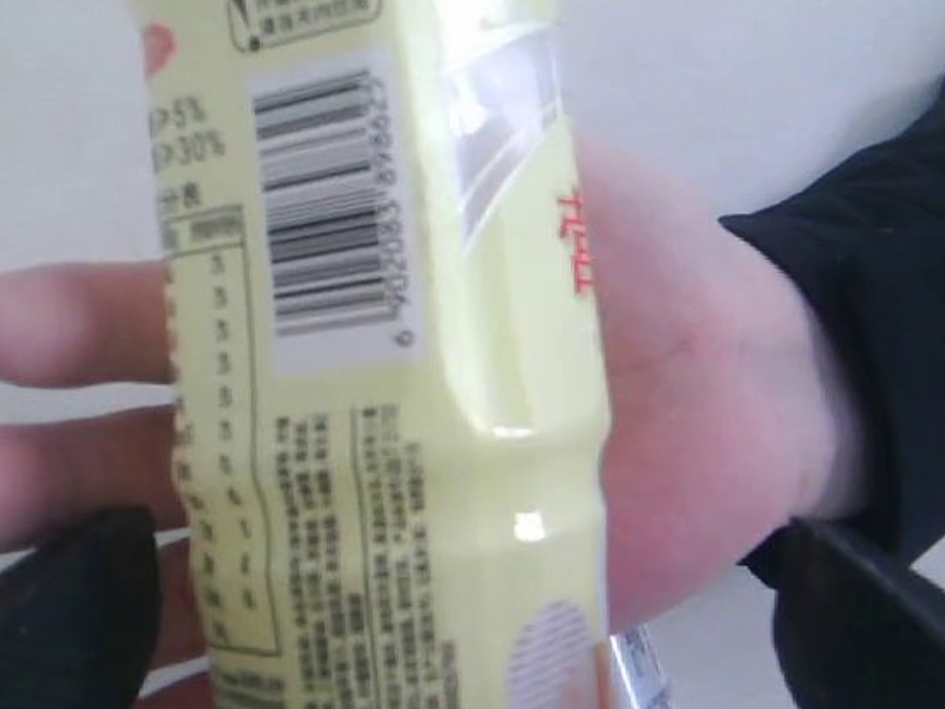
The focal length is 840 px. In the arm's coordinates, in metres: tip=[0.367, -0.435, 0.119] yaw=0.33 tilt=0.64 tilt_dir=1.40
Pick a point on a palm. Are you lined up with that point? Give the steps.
Palm: pixel (696, 407)
Where the gripper would land, going straight down: (481, 574)
Offset right in the picture ~ 0.032 m
Offset up in the picture ~ 0.024 m
Picture right, in the arm's axes = (cos(yaw), sin(yaw)) = (cos(0.33), sin(0.33)) = (0.946, 0.324)
Picture up, in the arm's axes = (-sin(yaw), cos(yaw)) = (-0.324, 0.946)
Move = offset right * picture right + offset up * picture up = 0.032 * (0.946, 0.324) + 0.024 * (-0.324, 0.946) = (0.022, 0.033) m
New position = tip + move = (0.367, -0.435) + (0.022, 0.033) = (0.389, -0.402) m
Distance to move = sqrt(0.022**2 + 0.033**2) = 0.040 m
Lined up (within 0.02 m)? 0.040 >= 0.02, so no
